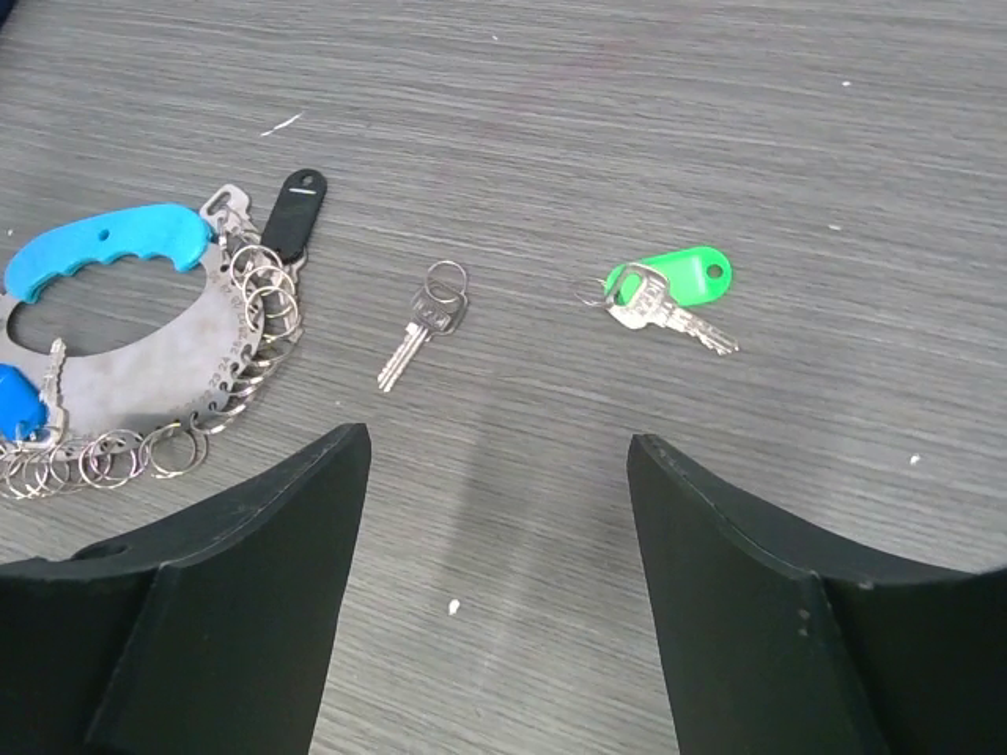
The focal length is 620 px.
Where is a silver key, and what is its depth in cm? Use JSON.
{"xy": [652, 305], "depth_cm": 24.0}
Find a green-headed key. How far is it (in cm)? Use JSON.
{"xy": [697, 271], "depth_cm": 23.9}
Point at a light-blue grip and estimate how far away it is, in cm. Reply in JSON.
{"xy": [173, 232], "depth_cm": 29.1}
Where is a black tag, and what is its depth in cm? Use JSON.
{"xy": [299, 203], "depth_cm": 28.5}
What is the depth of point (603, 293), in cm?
24.8
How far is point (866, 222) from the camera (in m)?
0.233
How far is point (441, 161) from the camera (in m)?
0.278
